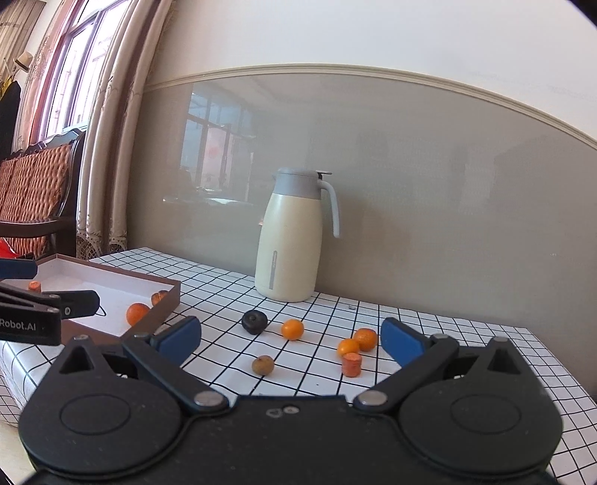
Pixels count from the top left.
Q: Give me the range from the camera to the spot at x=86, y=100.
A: around 109.6 centimeters
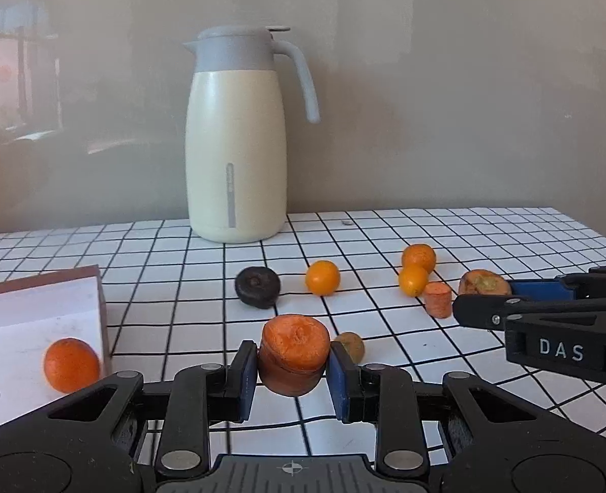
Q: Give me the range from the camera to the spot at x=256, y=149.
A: around 44.0 centimeters
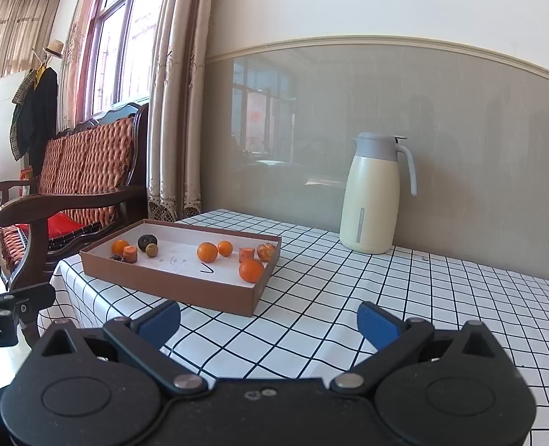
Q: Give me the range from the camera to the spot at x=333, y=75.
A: around 67.7 centimeters
